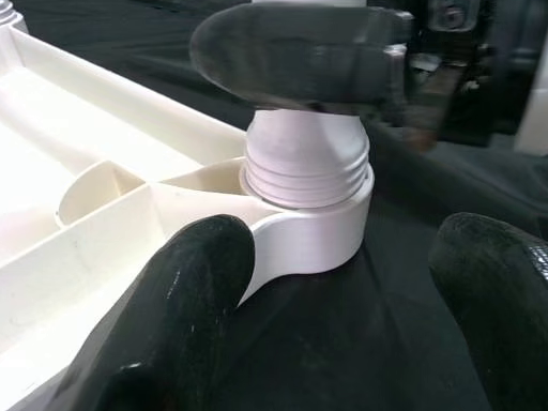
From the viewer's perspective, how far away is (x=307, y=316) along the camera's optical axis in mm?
178

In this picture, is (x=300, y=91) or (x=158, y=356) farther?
(x=300, y=91)

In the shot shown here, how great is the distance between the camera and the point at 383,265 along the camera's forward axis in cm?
19.8

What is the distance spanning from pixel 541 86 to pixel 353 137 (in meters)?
0.074

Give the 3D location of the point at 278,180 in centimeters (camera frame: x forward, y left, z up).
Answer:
(16.4, -0.2, 0.9)

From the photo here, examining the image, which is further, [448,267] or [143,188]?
[143,188]

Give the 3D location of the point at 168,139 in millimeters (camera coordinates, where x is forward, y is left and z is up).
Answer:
(241, 57, 35)

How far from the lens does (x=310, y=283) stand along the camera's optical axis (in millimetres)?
192

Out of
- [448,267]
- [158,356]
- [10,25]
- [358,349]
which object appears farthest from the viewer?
[10,25]

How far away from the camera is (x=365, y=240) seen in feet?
0.695

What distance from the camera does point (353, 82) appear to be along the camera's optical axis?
0.322ft

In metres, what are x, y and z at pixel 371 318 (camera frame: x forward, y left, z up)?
(0.175, -0.040, -0.046)

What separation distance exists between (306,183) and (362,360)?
6.9 cm

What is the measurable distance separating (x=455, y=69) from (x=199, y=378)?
9.1cm

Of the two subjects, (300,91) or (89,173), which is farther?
(89,173)

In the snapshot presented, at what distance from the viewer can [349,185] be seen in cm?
17.1

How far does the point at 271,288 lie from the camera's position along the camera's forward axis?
192 mm

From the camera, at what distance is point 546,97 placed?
0.336ft

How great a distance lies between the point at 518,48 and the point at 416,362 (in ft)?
0.365

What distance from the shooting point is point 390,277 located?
193mm

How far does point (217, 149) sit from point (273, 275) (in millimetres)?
70

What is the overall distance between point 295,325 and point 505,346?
4.50 inches

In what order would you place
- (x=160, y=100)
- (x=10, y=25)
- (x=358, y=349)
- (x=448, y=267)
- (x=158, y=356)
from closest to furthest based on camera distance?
(x=158, y=356) → (x=448, y=267) → (x=358, y=349) → (x=160, y=100) → (x=10, y=25)
